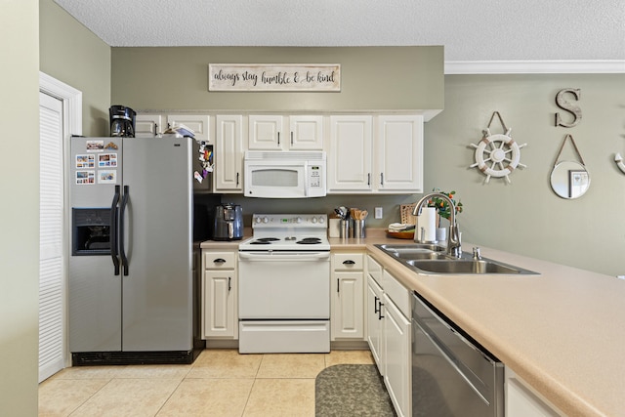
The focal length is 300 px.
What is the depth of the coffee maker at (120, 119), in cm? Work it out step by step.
Edge pixels: (122, 105), (122, 137)
Actual span ≈ 25.2 cm
Span in the image = 137 - 105 = 32 px
Distance from the camera = focal length * actual span / span in the image = 300 * 25.2 / 32 = 236.2 cm
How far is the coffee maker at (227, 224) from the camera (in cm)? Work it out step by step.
Edge pixels: (227, 203), (227, 240)
Actual span ≈ 32.3 cm
Span in the image = 240 - 203 = 37 px
Distance from the camera = focal length * actual span / span in the image = 300 * 32.3 / 37 = 261.9 cm
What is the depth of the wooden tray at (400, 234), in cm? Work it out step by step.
Edge pixels: (386, 235), (414, 235)
Actual span ≈ 25.7 cm
Span in the image = 414 - 386 = 28 px
Distance from the camera = focal length * actual span / span in the image = 300 * 25.7 / 28 = 275.4 cm
